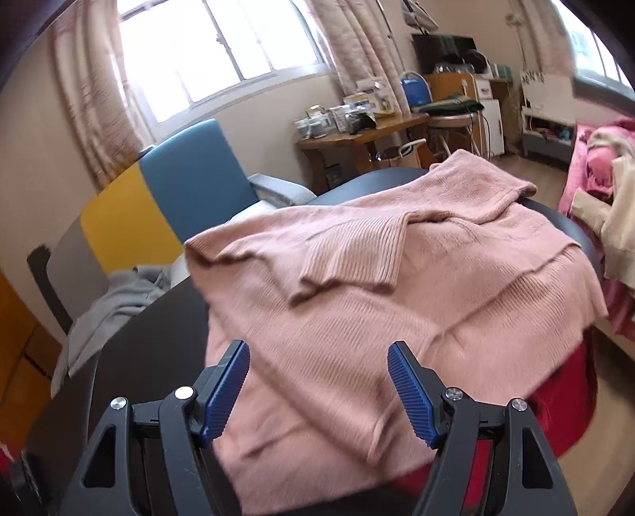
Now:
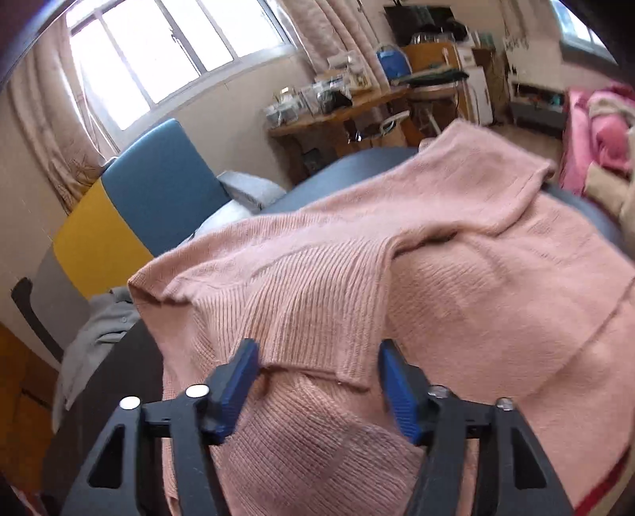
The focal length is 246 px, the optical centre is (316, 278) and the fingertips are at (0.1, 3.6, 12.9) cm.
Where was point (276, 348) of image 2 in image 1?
[335, 268]
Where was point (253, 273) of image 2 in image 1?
[308, 237]
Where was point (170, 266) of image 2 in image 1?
[226, 235]
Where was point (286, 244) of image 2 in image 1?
[333, 221]
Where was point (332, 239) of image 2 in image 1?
[368, 216]
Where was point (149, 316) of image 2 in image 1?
[198, 275]
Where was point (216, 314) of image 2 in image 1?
[280, 260]
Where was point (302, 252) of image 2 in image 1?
[348, 223]
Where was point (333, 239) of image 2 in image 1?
[369, 216]
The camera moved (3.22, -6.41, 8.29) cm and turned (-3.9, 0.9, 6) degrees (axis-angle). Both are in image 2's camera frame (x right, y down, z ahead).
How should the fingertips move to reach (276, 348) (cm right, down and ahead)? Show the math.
In image 1: (335, 268)
Lens distortion: small
Corrected for the turn = (335, 268) rotated by (3.9, -0.9, -6) degrees = (329, 249)
Disparity in y = 249 - 348 = -99 px
Pixels from centre = 249 - 278 = -29 px
Depth = (focal length * move down - pixels from centre * move ahead) / disparity = (246 * (-6.41) - (-29) * 8.29) / (-99) = (-1576.86 - (-240.41)) / (-99) = -1336.45 / (-99) = 13.5 cm
Right of the camera ≈ -2.3 cm
Down from the camera ≈ 4.0 cm
Offset = (right, down, depth) - fingertips = (-2.3, 4.0, 13.5) - (0.1, 3.6, 12.9) = (-2.4, 0.4, 0.6) cm
Is that point where the fingertips would close? maybe
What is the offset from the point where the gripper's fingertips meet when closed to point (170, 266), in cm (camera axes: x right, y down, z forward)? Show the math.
In image 1: (226, 235)
Lens distortion: too large to triangulate
Estimated depth ≈ 26.3 cm
Right of the camera ≈ -18.0 cm
Down from the camera ≈ -1.4 cm
Offset = (right, down, depth) - fingertips = (-18.0, -1.4, 26.3) - (0.1, 3.6, 12.9) = (-18.1, -5.0, 13.4) cm
Is that point where the fingertips would close? no
